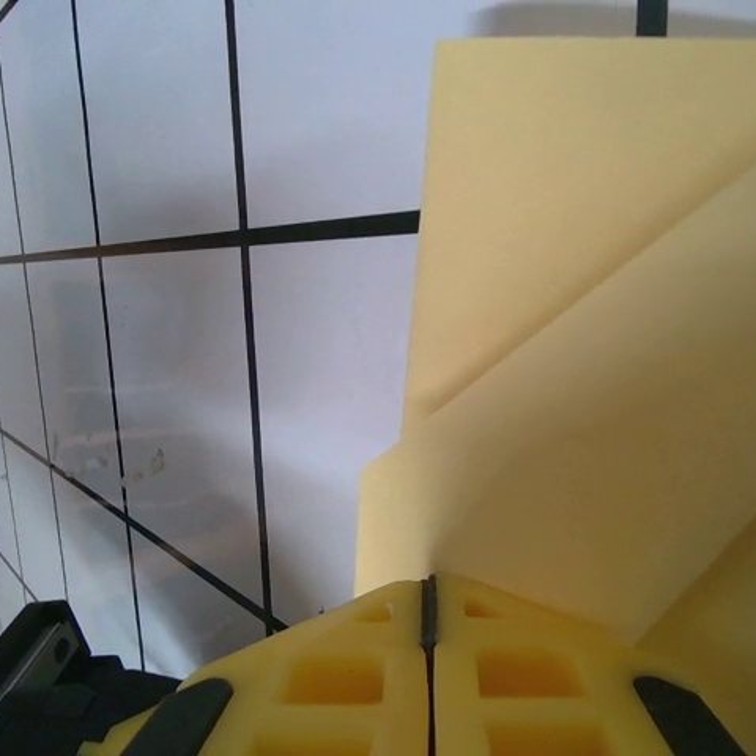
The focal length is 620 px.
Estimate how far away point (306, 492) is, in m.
0.14
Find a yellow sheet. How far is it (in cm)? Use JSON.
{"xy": [671, 260], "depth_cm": 6.6}
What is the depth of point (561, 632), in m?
0.07
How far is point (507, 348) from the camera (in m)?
0.08
